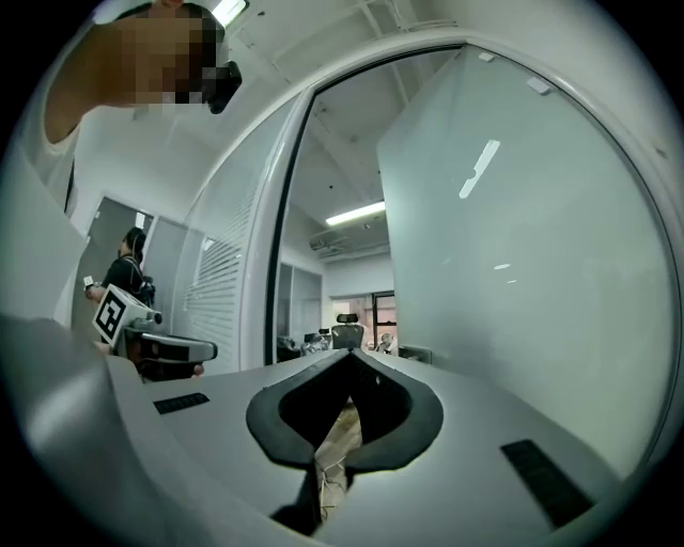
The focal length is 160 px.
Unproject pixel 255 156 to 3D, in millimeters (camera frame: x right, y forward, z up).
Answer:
(-393, 572, 504)

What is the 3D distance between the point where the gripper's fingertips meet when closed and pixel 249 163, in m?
0.83

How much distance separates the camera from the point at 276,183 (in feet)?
1.29

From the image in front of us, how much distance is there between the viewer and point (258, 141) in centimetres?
65.4

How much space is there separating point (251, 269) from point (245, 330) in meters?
0.13

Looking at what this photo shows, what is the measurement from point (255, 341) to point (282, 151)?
0.55m

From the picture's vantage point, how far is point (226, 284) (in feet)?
1.26

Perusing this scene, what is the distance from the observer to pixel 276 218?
0.38 metres

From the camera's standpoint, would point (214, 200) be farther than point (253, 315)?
Yes

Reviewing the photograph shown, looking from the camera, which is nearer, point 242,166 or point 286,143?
point 286,143

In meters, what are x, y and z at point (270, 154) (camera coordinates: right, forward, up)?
(-0.252, 0.452, 0.396)

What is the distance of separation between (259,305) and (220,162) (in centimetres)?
152.5

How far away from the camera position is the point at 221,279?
0.41 meters

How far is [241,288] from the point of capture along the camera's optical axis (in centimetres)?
31.5

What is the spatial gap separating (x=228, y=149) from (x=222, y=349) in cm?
171.2

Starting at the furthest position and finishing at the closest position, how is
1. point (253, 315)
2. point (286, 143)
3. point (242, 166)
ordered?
point (242, 166), point (286, 143), point (253, 315)

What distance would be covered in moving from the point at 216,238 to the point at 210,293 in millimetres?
219

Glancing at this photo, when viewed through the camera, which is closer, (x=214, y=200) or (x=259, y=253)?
(x=259, y=253)

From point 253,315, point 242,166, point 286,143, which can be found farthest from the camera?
point 242,166

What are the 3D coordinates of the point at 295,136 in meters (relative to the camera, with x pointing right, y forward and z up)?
(-0.178, 0.468, 0.483)

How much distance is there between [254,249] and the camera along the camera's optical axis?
0.33 m

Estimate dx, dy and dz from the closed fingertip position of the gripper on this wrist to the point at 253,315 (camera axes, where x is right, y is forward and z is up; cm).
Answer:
(-18.3, 19.7, -4.1)

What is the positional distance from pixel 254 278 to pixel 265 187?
10.01 inches

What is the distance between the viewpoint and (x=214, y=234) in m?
0.56

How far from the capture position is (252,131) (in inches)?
30.59
